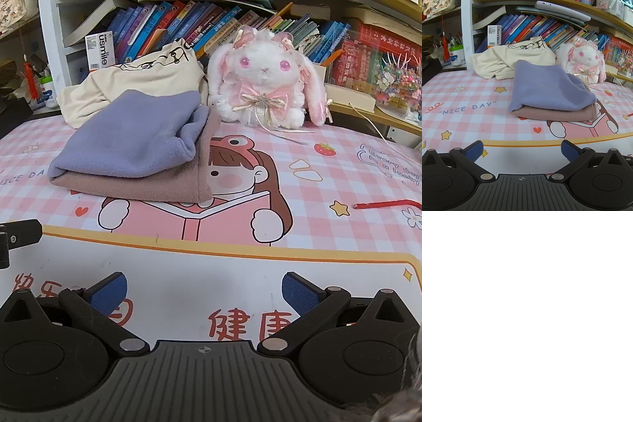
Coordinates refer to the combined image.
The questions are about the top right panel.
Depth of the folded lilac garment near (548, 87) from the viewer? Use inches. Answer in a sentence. The range from the camera to the folded lilac garment near (548, 87) is 10.6in.
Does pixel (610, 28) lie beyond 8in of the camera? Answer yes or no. yes
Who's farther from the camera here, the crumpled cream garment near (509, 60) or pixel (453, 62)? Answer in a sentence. Between the crumpled cream garment near (509, 60) and pixel (453, 62), the object deeper in the scene is pixel (453, 62).
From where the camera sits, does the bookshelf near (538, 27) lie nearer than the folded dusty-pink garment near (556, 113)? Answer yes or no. no
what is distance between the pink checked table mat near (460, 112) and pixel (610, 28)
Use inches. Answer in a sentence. Between the pink checked table mat near (460, 112) and pixel (610, 28), the distance is 29.8in.
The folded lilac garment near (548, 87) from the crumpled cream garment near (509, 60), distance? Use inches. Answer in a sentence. Between the folded lilac garment near (548, 87) and the crumpled cream garment near (509, 60), the distance is 8.9in.
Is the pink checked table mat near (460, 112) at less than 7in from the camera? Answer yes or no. no
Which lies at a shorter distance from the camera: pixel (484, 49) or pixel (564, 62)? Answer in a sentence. In the depth comparison of pixel (484, 49) and pixel (564, 62), the closer one is pixel (564, 62).
